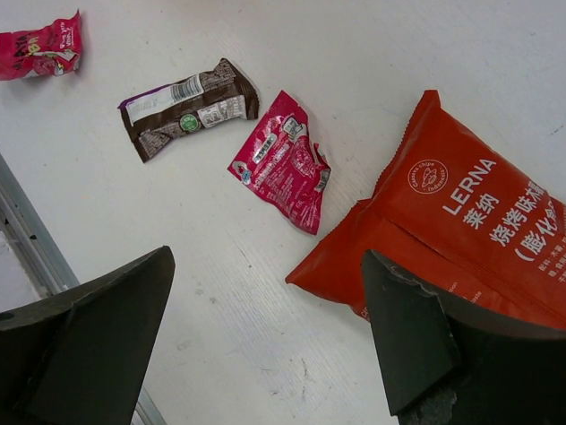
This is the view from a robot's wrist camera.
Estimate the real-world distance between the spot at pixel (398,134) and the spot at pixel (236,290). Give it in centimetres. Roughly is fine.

The distance is about 20 centimetres.

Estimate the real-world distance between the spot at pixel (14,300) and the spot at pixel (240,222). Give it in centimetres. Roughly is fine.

The distance is about 25 centimetres.

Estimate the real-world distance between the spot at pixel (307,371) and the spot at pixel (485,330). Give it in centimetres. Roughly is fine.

The distance is about 27 centimetres.

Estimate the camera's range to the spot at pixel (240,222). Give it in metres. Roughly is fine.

Roughly 0.33 metres.

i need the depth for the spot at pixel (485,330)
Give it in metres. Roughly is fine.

It's about 0.07 metres away.

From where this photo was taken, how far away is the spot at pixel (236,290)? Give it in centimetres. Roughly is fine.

The spot at pixel (236,290) sits about 32 centimetres away.

